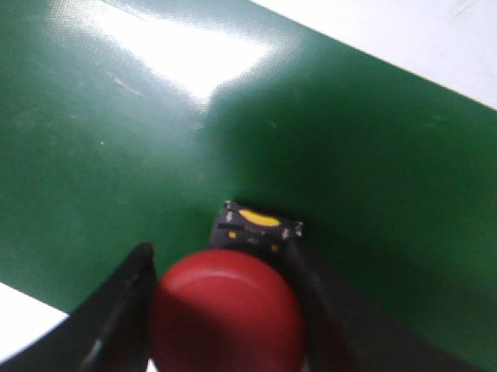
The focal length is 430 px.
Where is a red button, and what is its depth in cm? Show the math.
Pixel: (225, 316)
Endpoints: (149, 313), (300, 313)
Apparent size = 300 − 149 = 151 px
True size ≈ 3.3 cm
Distance from the camera = focal length × true size ÷ apparent size = 430 × 3.3 ÷ 151 = 9.4 cm
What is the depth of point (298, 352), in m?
0.090
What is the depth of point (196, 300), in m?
0.092
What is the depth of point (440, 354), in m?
0.065
